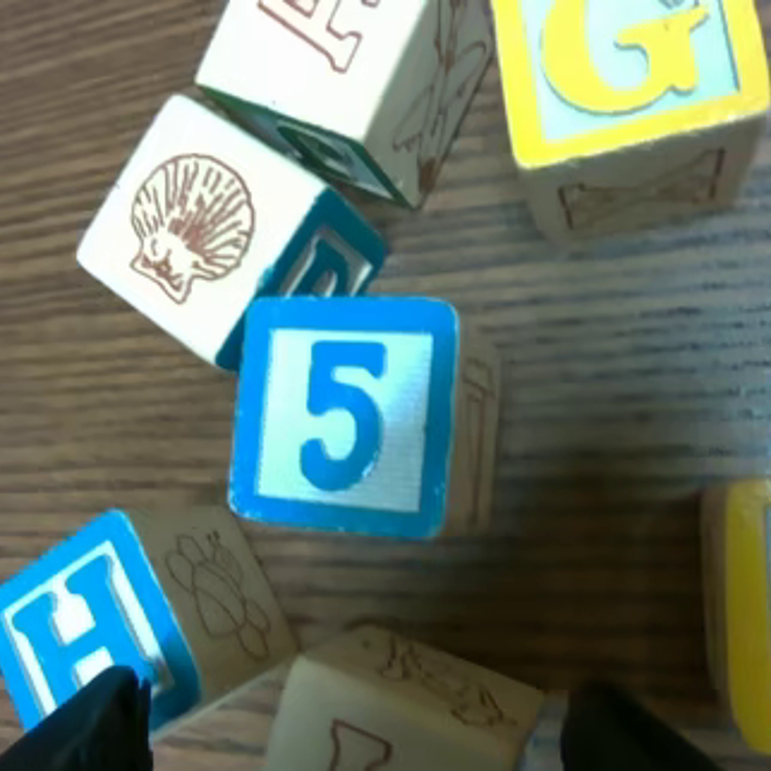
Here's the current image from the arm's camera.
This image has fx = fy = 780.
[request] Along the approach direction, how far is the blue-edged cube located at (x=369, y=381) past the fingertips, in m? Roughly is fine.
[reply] Approximately 0.02 m
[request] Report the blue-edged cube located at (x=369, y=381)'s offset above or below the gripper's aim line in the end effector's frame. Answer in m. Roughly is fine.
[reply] 0.04 m up
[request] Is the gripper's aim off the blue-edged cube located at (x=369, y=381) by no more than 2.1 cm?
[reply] No
